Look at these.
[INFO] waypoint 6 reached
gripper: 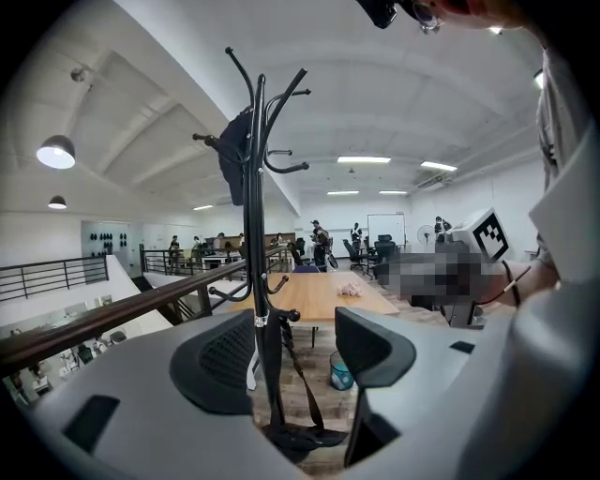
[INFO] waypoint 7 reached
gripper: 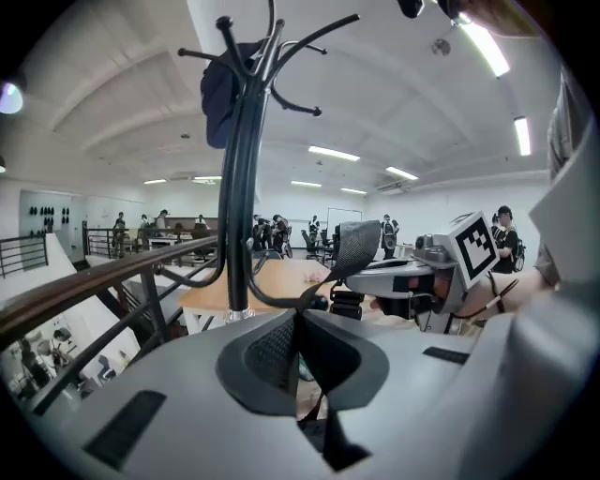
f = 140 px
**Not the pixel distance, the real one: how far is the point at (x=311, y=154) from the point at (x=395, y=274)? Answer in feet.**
15.6

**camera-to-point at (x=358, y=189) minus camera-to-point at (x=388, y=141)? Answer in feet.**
9.0

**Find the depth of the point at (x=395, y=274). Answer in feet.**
0.5

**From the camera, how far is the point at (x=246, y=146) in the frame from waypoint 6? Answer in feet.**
1.0

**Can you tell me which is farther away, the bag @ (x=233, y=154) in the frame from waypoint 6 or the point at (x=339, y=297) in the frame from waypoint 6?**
point at (x=339, y=297) in the frame from waypoint 6

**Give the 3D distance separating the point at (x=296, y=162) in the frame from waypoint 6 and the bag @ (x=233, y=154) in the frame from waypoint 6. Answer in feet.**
13.8

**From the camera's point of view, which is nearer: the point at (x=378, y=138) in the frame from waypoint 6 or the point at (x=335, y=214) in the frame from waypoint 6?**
point at (x=378, y=138) in the frame from waypoint 6

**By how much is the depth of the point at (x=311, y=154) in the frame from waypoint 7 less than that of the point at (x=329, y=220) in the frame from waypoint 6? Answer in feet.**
4.8

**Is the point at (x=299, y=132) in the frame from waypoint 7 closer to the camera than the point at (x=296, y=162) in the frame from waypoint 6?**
Yes

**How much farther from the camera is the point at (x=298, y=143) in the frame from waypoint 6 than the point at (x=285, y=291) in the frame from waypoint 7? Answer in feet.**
7.7

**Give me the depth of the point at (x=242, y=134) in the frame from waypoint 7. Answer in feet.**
0.6

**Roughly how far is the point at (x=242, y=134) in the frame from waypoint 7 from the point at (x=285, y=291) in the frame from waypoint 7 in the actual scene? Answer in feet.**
2.4

